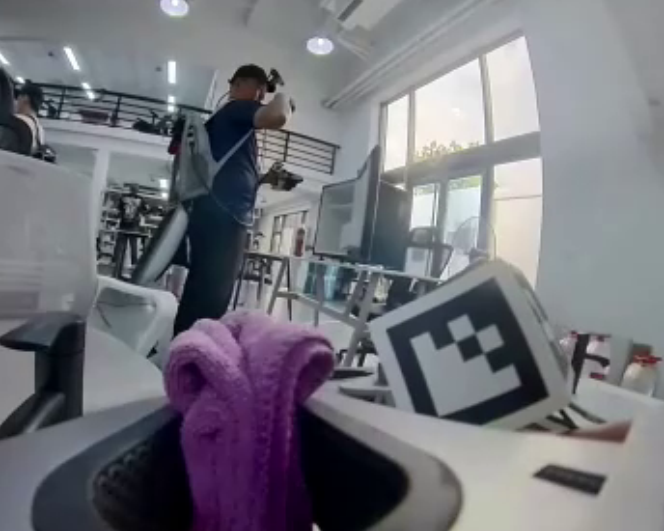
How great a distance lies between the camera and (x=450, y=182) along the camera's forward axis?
469.1cm

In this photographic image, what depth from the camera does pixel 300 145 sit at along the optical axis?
590.8 cm

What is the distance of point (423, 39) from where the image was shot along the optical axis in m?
4.121

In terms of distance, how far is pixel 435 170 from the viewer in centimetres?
486.4

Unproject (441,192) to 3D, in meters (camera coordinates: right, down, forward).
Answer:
(1.799, -1.157, 4.826)

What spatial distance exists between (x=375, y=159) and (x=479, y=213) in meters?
3.649

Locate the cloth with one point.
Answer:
[242, 437]

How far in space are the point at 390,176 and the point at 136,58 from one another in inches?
230.23

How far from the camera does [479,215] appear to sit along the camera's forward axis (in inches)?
166.45

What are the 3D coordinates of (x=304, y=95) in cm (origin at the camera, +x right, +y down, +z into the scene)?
(-43.3, -368.0, 585.5)

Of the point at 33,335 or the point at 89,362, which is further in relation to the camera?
the point at 89,362

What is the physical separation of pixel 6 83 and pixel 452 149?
17.237 ft

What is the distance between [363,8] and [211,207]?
16.262ft

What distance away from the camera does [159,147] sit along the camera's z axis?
14.448 ft

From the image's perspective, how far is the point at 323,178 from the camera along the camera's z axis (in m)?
6.226

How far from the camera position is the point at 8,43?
2.529 meters

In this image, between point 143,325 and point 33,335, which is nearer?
point 33,335
